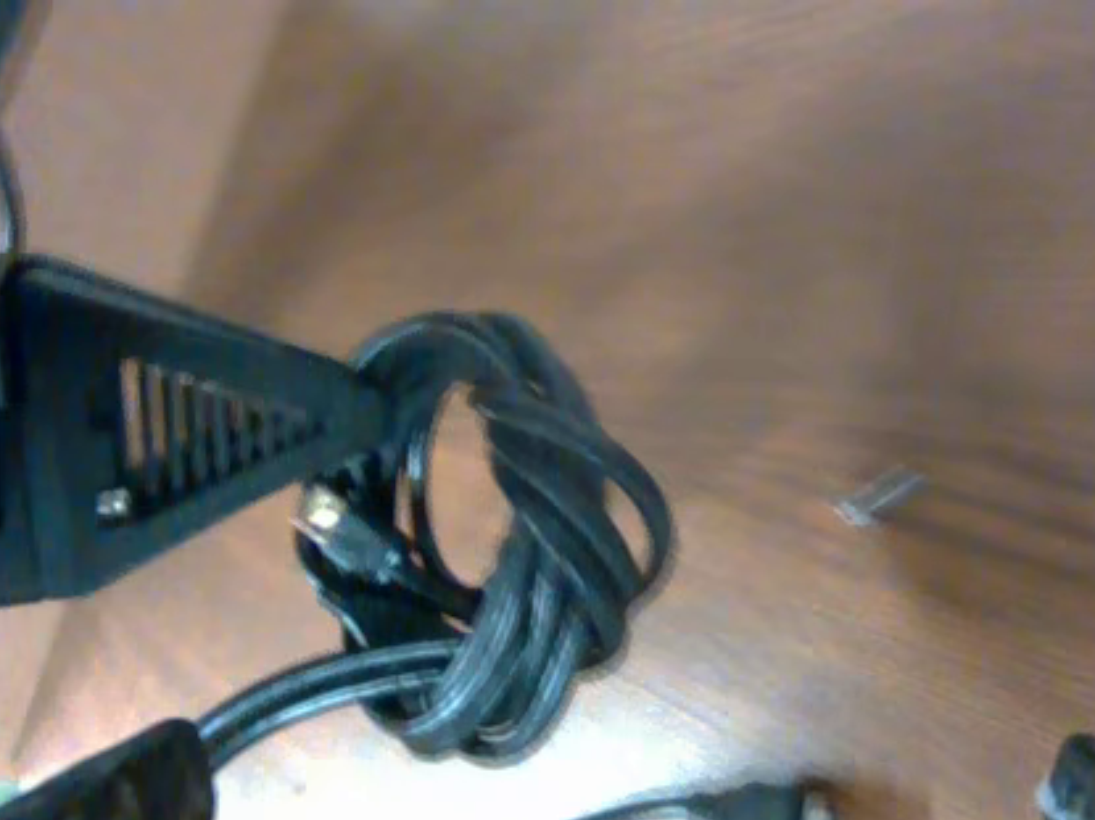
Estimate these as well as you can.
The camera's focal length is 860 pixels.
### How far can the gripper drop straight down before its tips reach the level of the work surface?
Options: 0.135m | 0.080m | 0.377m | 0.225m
0.135m

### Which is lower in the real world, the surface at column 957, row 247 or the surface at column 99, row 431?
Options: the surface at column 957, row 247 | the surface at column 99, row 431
the surface at column 957, row 247

